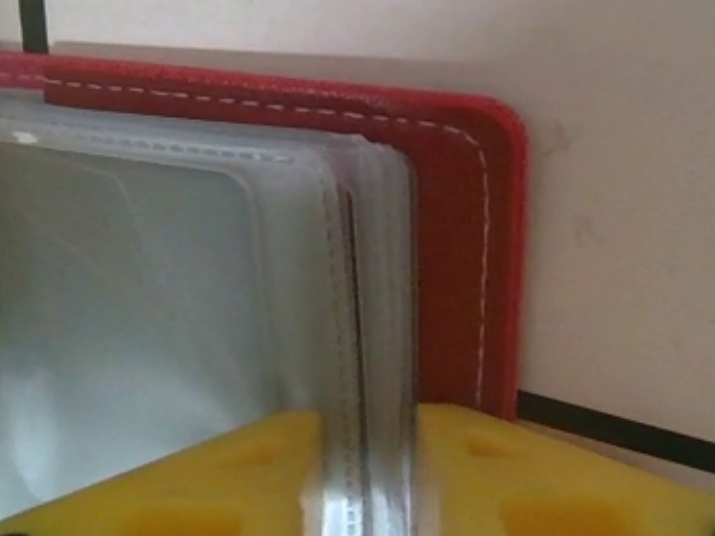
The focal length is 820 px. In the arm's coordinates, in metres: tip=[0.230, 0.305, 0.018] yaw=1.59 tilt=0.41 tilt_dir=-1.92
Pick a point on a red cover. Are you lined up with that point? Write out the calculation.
Red cover: pixel (464, 143)
Going straight down, the gripper lands at: (369, 451)
Gap right in the image ≈ 0.010 m
Gap up in the image ≈ 0.037 m
Image right, in the arm's axes = (cos(yaw), sin(yaw)) = (cos(1.59), sin(1.59)) = (-0.019, 1.000)
Image up, in the arm's axes = (-sin(yaw), cos(yaw)) = (-1.000, -0.019)
Move = gap right × image right + gap up × image up = 0.010 × (-0.019, 1.000) + 0.037 × (-1.000, -0.019) = (-0.037, 0.009) m
Target = tip + move = (0.230, 0.305) + (-0.037, 0.009) = (0.193, 0.314) m
Length of the move = √((-0.037)² + 0.009²) = 0.038 m
Lined up (within 0.02 m)? 0.038 ≥ 0.02, so no
